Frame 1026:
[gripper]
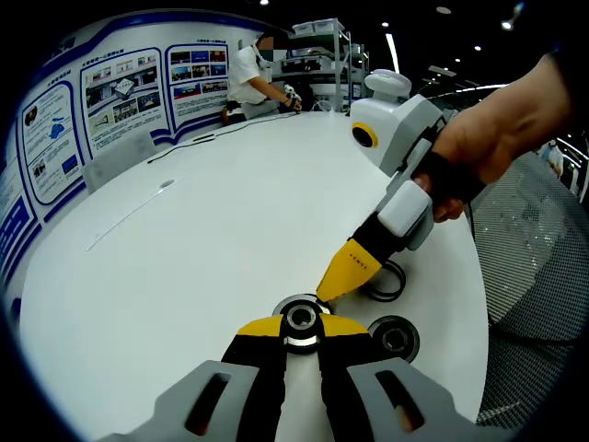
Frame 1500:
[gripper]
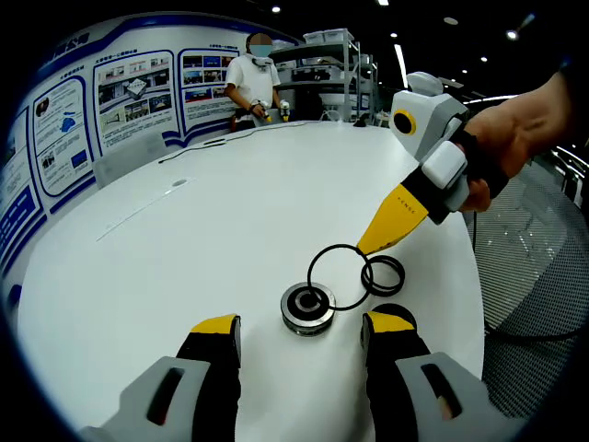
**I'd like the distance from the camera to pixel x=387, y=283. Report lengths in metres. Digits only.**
0.169

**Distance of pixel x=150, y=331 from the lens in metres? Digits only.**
0.121

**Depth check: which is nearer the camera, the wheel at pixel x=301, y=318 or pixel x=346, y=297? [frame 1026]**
wheel at pixel x=301, y=318

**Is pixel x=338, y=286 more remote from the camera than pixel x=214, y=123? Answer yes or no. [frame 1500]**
no

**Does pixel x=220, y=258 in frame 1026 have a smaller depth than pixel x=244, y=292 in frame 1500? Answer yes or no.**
no

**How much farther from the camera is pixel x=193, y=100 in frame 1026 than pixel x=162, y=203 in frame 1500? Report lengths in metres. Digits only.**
1.382

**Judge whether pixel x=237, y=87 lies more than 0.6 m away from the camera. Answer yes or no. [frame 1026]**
yes

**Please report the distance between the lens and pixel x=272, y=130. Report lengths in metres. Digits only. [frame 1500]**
1.037

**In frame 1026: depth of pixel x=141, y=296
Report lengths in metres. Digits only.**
0.149

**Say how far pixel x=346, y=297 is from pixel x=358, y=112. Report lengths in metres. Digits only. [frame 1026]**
0.153

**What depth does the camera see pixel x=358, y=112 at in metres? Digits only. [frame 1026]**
0.133

